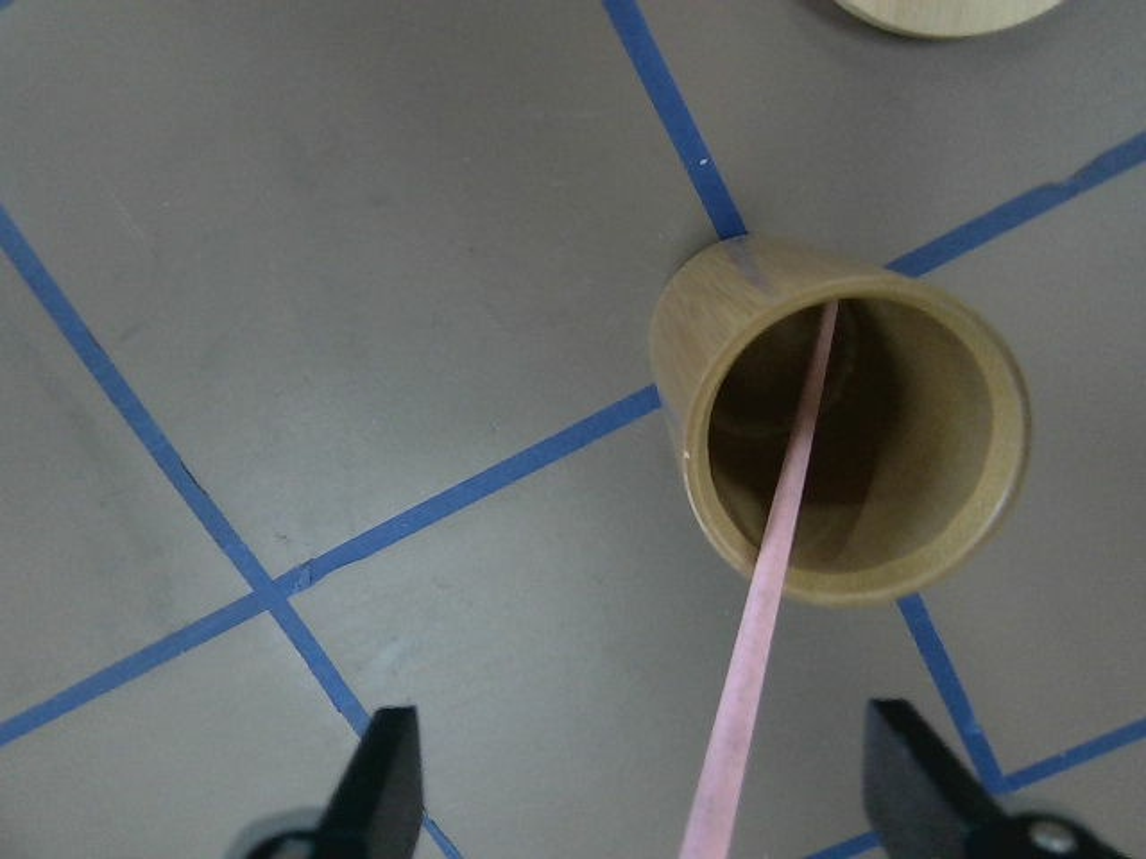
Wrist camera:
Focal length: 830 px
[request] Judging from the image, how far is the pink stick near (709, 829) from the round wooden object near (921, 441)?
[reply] 13.1 centimeters
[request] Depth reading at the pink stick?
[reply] 15.8 centimeters
